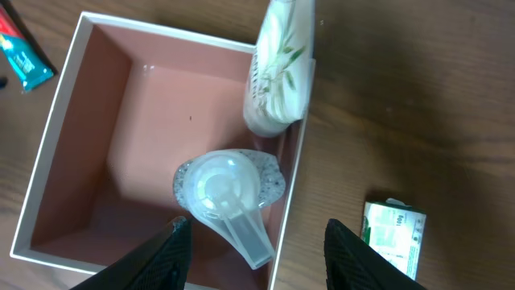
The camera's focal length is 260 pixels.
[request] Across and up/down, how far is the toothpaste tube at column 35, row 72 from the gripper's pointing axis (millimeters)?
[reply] Move the gripper 239mm left and 26mm up.
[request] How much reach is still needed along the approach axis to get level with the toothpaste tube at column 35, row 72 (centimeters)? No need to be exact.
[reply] Roughly 21cm ahead of the tips.
